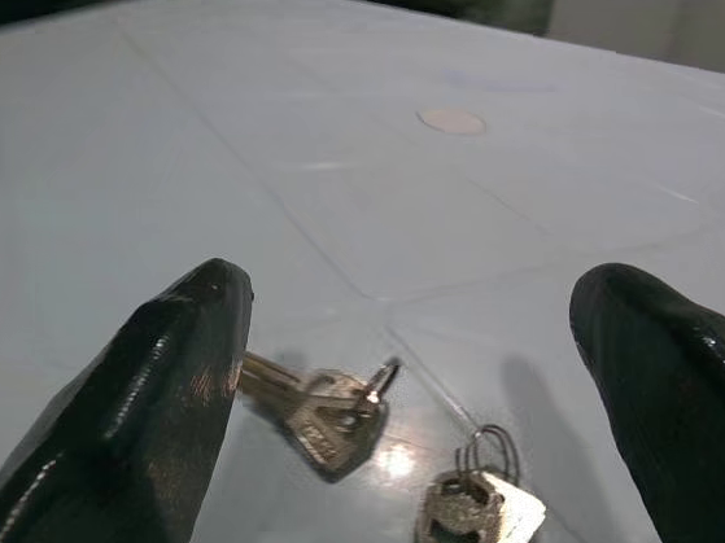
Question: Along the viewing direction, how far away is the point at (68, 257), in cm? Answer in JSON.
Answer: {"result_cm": 21.2}

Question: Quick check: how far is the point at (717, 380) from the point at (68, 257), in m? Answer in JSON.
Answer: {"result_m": 0.218}

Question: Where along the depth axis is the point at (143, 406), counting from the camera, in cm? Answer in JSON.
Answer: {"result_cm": 6.1}

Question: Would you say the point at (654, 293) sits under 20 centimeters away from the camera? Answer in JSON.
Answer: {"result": true}

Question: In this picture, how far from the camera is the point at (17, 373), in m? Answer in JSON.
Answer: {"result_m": 0.165}

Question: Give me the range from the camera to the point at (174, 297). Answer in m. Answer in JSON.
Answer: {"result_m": 0.079}

